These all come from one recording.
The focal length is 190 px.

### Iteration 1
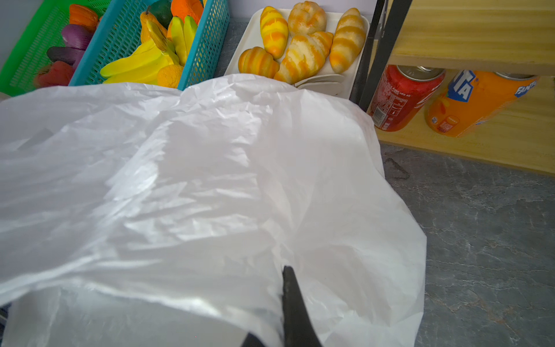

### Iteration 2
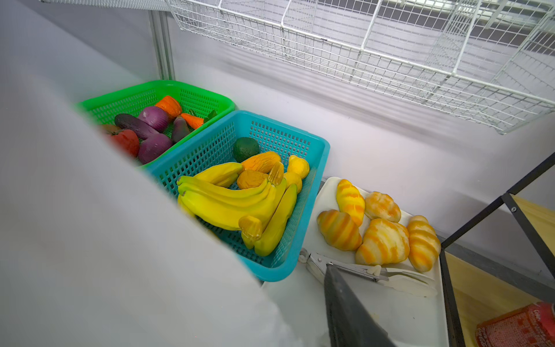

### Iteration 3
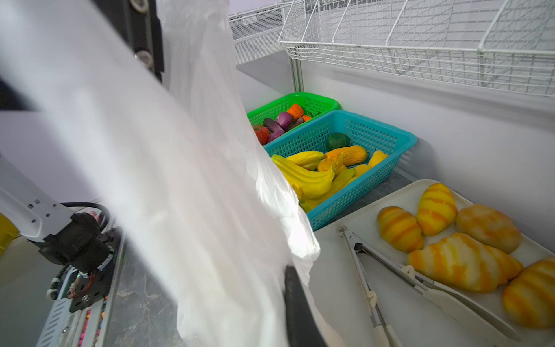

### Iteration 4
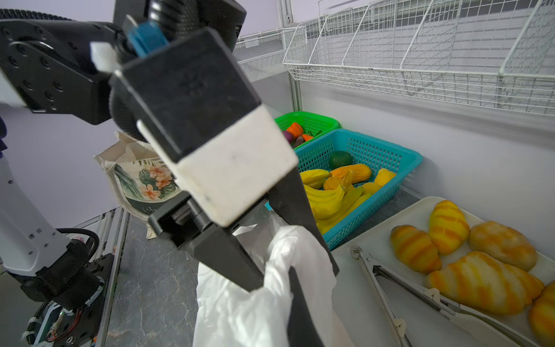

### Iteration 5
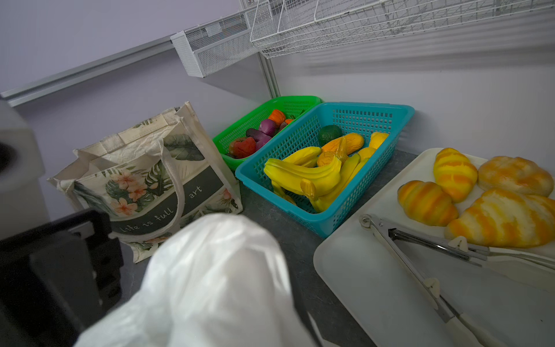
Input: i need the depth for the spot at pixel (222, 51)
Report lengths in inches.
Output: 20.4in
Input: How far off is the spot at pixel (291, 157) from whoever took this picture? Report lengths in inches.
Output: 19.4in
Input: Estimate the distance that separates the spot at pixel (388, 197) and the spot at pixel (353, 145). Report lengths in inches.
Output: 6.5in
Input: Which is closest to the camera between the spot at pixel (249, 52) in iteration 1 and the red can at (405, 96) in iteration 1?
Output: the red can at (405, 96) in iteration 1
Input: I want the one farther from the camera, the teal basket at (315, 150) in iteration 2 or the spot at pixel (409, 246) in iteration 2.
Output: the teal basket at (315, 150) in iteration 2
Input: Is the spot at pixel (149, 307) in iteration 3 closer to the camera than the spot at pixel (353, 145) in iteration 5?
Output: yep
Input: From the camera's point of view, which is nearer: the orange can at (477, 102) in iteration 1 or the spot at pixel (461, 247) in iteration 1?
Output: the orange can at (477, 102) in iteration 1
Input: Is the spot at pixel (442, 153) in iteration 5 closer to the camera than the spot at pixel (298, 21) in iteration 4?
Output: yep
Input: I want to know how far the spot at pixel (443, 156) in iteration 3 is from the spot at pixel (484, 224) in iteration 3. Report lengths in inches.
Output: 6.1in
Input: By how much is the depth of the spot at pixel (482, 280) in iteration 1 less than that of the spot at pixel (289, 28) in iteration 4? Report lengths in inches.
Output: 16.4in
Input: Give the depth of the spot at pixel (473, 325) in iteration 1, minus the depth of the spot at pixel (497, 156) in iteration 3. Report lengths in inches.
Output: -4.1in
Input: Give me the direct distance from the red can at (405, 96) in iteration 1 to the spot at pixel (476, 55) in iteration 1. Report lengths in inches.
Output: 3.0in
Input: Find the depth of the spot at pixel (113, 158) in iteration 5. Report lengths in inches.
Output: 18.2in
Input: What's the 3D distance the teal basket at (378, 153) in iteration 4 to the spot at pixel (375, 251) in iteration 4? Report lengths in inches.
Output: 9.9in
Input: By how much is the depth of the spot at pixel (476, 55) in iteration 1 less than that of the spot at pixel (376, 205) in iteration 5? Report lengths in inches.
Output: 8.7in
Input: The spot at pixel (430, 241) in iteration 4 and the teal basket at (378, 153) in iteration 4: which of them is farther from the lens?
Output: the teal basket at (378, 153) in iteration 4
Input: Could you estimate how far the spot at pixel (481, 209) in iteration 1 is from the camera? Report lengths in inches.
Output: 11.0in
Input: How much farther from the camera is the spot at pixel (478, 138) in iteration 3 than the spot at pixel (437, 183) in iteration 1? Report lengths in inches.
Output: 2.6in
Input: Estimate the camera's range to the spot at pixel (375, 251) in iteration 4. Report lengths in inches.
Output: 15.4in
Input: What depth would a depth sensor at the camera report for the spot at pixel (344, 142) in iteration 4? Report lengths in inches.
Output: 24.3in
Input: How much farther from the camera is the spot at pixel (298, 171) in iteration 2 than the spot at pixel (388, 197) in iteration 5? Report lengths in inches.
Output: 3.1in
